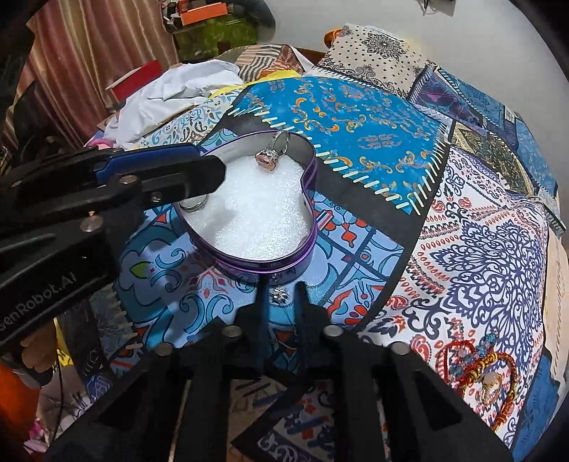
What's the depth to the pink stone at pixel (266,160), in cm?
14.2 centimetres.
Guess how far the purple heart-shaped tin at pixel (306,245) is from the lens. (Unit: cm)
10.7 centimetres.
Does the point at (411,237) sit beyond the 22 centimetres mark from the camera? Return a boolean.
False
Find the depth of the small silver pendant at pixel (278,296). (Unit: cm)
12.4 centimetres.
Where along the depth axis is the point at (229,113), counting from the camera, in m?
0.211 metres.
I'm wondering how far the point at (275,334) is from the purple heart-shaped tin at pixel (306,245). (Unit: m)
0.052 metres.
